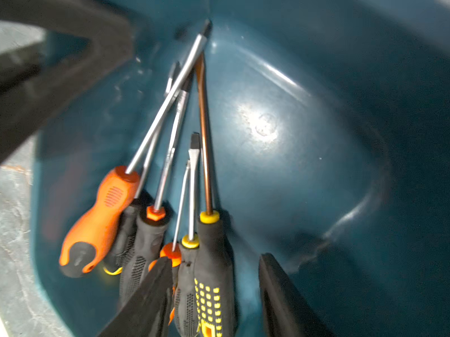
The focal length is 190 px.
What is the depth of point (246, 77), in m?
0.098
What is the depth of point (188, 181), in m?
0.138
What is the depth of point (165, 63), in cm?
10.1
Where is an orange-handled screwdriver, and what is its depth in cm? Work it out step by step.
Location: (89, 238)
Edge pixels: (66, 275), (134, 171)
Apparent span = sqrt((134 - 66)^2 + (275 - 171)^2) = 124 px
Real span ≈ 9.5 cm
Distance = focal length * real span / apparent span = 190 * 9.5 / 124 = 14.6 cm
